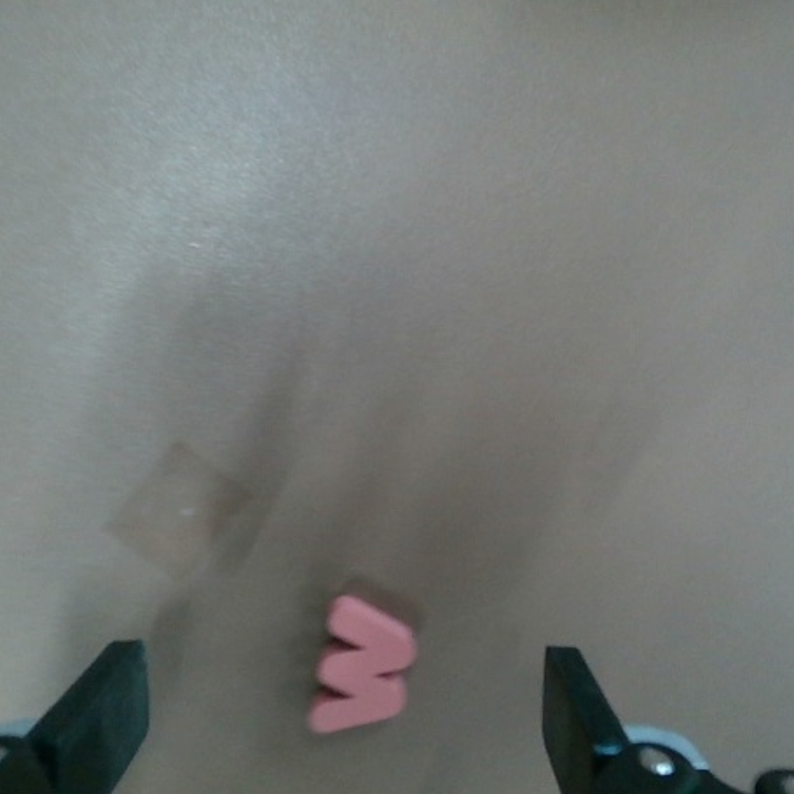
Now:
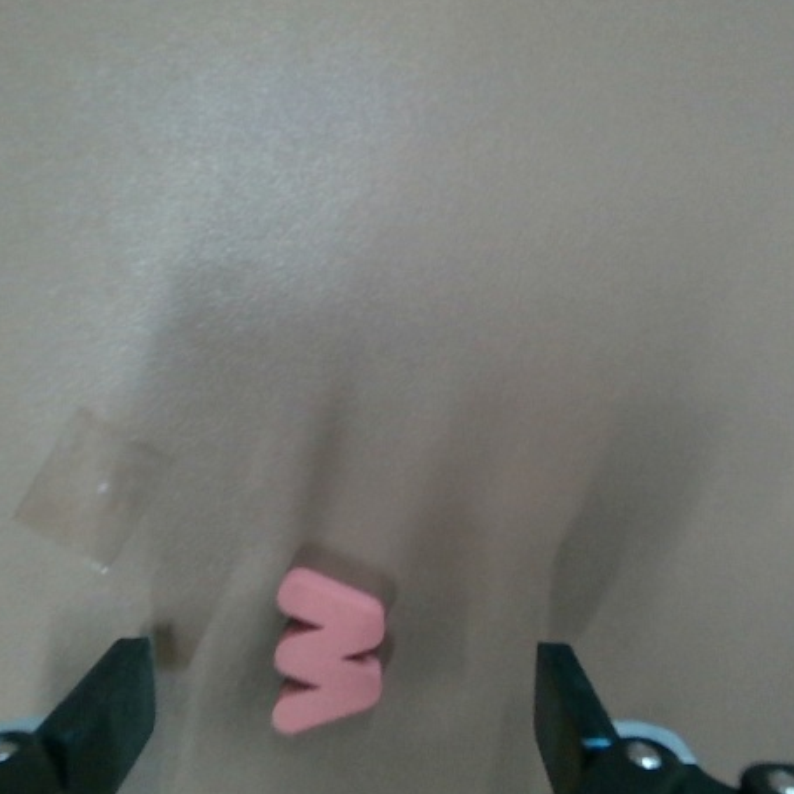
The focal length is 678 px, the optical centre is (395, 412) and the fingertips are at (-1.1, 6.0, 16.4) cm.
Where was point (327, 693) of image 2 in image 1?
[359, 702]
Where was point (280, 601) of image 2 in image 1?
[329, 623]
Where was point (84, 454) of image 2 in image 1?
[176, 481]
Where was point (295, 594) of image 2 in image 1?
[342, 618]
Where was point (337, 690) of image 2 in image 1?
[368, 700]
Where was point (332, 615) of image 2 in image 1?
[371, 638]
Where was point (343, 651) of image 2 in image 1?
[378, 668]
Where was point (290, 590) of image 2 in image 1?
[338, 615]
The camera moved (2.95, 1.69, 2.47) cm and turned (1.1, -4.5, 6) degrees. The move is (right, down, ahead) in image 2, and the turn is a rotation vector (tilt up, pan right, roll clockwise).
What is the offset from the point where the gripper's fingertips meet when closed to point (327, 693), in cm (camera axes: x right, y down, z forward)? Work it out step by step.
Same point in image 1: (359, 702)
Lens distortion: small
Corrected for the turn = (359, 702) rotated by (-1.1, 4.5, -6) degrees = (444, 717)
Disparity in x = 444 - 327 = 117 px
Pixels from centre = 444 - 395 = 49 px
Depth = (focal length * move right - pixels from centre * move ahead) / disparity = (678 * 2.95 - 49 * 2.47) / 117 = (2000.1 - 121.03) / 117 = 1879.07 / 117 = 16.1 cm
Right of the camera = (x - centre x) * depth / focal length = (327 - 395) * 16.1 / 678 = -1.6 cm
Down from the camera = (y - centre y) * depth / focal length = (693 - 412) * 16.1 / 678 = 6.7 cm
From the fingertips = (right, down, depth) - fingertips = (-1.6, 6.7, 16.1) - (-1.1, 6.0, 16.4) = (-0.5, 0.7, -0.3) cm
Would closing now pinch that exact spot? yes
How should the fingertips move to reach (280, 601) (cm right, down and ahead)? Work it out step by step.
Same point in image 1: (329, 623)
Lens distortion: small
Corrected for the turn = (329, 623) rotated by (-1.1, 4.5, -6) degrees = (405, 640)
Disparity in x = 405 - 280 = 125 px
Pixels from centre = 405 - 395 = 10 px
Depth = (focal length * move right - pixels from centre * move ahead) / disparity = (678 * 2.95 - 10 * 2.47) / 125 = (2000.1 - 24.7) / 125 = 1975.4 / 125 = 15.8 cm
Right of the camera = (x - centre x) * depth / focal length = (280 - 395) * 15.8 / 678 = -2.7 cm
Down from the camera = (y - centre y) * depth / focal length = (601 - 412) * 15.8 / 678 = 4.4 cm
From the fingertips = (right, down, depth) - fingertips = (-2.7, 4.4, 15.8) - (-1.1, 6.0, 16.4) = (-1.6, -1.6, -0.6) cm
Would closing now pinch that exact spot? maybe
